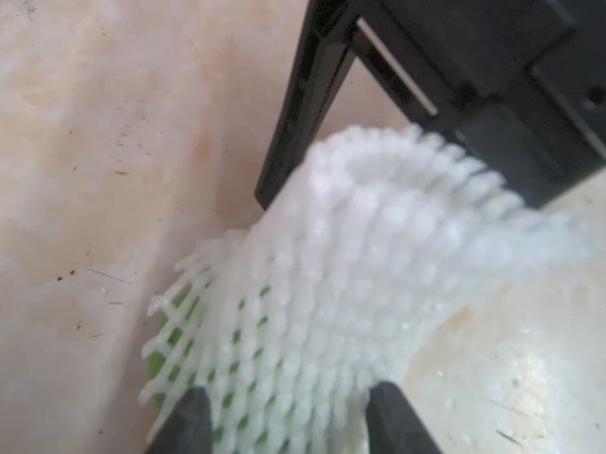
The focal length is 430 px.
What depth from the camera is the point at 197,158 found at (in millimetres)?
209

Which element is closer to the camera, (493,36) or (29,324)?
(493,36)

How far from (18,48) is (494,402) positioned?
29.9cm

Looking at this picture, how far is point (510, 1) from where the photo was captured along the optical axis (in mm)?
65

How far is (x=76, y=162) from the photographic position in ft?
0.686

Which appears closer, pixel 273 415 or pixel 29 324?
pixel 273 415

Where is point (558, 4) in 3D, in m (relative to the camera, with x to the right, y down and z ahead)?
(0.038, -0.031, 0.062)

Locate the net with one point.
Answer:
(331, 289)

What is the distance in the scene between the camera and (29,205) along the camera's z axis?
20.0 cm

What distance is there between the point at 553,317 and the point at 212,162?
0.516 ft

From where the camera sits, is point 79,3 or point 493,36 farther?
point 79,3

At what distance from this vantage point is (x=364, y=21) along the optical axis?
97mm

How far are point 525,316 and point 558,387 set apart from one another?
24 millimetres

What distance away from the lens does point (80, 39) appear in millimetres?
247

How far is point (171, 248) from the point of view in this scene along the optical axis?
0.623 ft

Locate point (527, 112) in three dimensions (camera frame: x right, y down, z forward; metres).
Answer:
(0.038, -0.019, 0.073)

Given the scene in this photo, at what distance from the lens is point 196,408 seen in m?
0.090
